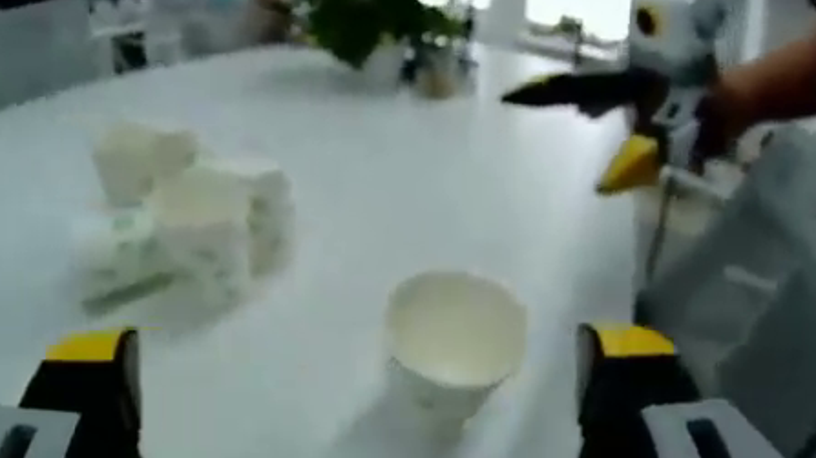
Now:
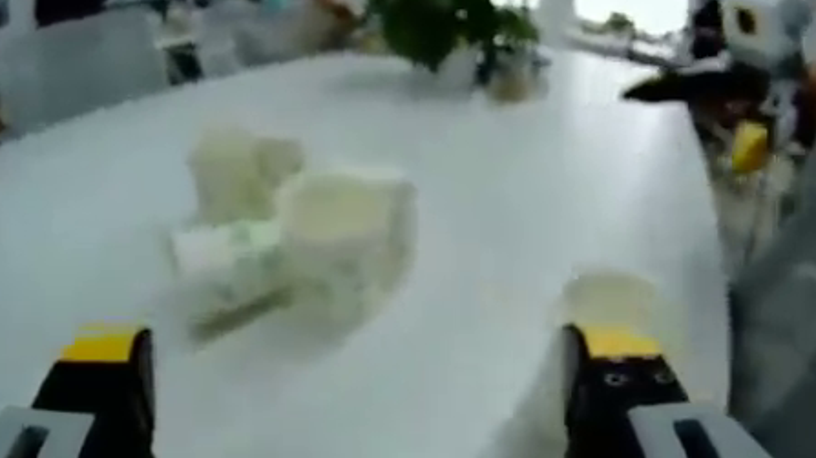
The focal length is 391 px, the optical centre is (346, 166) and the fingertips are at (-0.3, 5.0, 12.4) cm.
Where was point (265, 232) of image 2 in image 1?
[143, 221]
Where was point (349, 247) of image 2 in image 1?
[209, 236]
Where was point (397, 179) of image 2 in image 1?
[271, 174]
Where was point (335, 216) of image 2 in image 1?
[198, 207]
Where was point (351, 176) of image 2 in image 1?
[222, 170]
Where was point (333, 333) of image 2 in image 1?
[203, 317]
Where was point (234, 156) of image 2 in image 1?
[134, 147]
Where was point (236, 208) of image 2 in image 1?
[134, 198]
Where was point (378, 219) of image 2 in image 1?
[239, 212]
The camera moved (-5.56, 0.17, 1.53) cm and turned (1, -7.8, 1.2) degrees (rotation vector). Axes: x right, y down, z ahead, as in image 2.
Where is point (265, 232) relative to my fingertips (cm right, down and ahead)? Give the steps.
Same point in image 1: (143, 221)
Lens distortion: too large to triangulate
Depth ≈ 26.9 cm
Right of the camera ≈ -5.7 cm
Down from the camera ≈ 4.7 cm
From the fingertips = (right, down, depth) - fingertips = (-5.7, 4.7, 26.9) - (-0.3, 5.0, 12.4) = (-5.4, -0.3, 14.5) cm
Between the fingers? no
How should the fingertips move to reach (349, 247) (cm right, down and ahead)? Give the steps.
Same point in image 1: (209, 236)
Lens distortion: too large to triangulate
Depth ≈ 22.0 cm
Right of the camera = (x - centre x) · depth / focal length = (349 - 346) · 22.0 / 391 = 0.2 cm
Down from the camera = (y - centre y) · depth / focal length = (247 - 166) · 22.0 / 391 = 4.6 cm
From the fingertips = (right, down, depth) - fingertips = (0.2, 4.6, 22.0) - (-0.3, 5.0, 12.4) = (0.5, -0.4, 9.6) cm
Between the fingers? no
